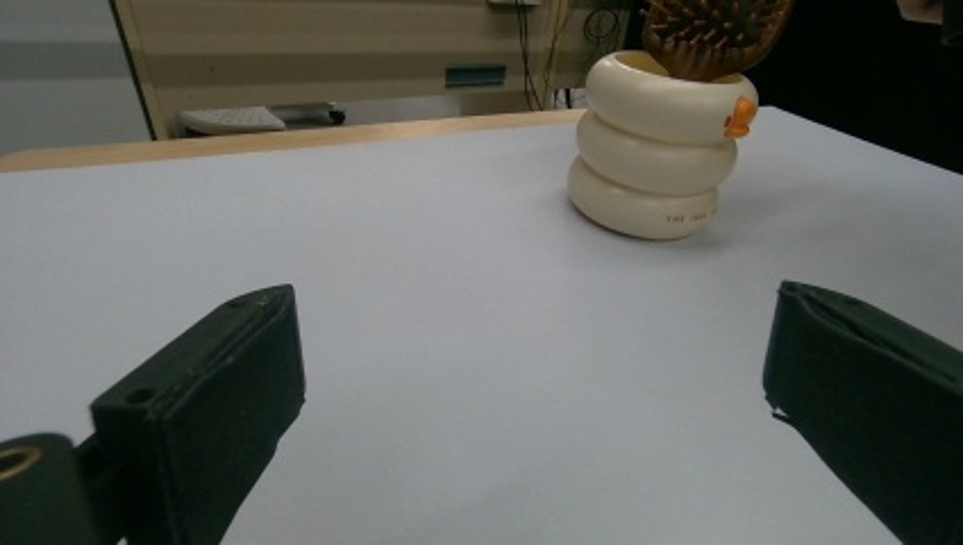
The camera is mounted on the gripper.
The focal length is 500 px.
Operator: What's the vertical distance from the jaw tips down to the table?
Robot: I'd estimate 88 millimeters.
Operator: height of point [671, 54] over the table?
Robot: It's 106 millimeters up.
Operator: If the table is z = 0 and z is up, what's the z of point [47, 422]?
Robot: Its height is 0 millimeters.
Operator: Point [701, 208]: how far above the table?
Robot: It's 24 millimeters up.
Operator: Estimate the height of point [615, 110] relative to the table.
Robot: Its height is 76 millimeters.
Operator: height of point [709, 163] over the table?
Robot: It's 56 millimeters up.
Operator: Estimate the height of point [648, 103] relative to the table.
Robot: Its height is 86 millimeters.
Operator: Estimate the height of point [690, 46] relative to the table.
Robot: Its height is 111 millimeters.
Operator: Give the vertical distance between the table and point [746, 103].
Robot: It's 92 millimeters up.
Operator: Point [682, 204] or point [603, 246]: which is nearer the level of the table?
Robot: It's point [603, 246].
